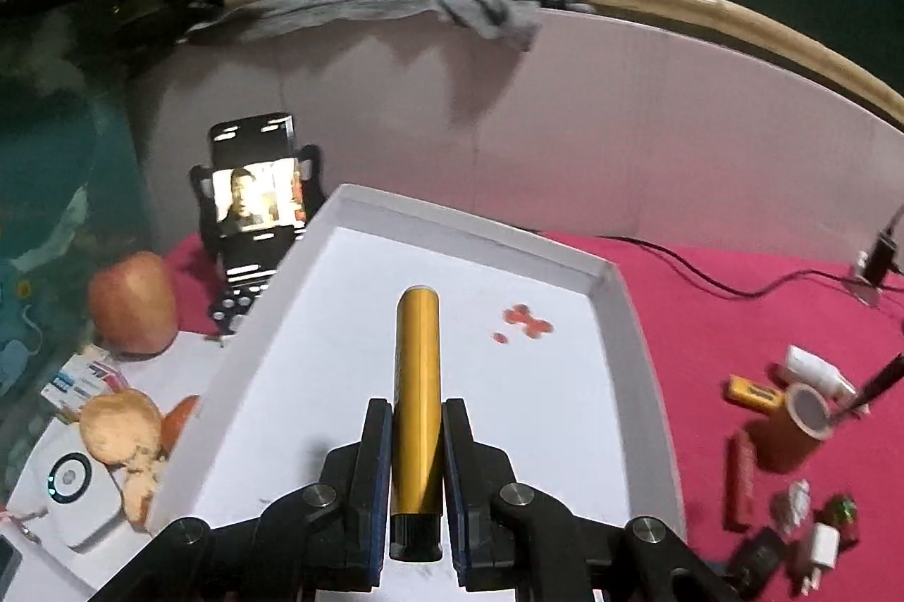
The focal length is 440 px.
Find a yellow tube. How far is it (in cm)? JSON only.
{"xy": [416, 464], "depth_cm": 10.0}
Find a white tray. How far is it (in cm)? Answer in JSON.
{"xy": [580, 435], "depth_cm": 26.1}
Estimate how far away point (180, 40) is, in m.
0.342
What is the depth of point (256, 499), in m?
0.193
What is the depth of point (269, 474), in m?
0.205
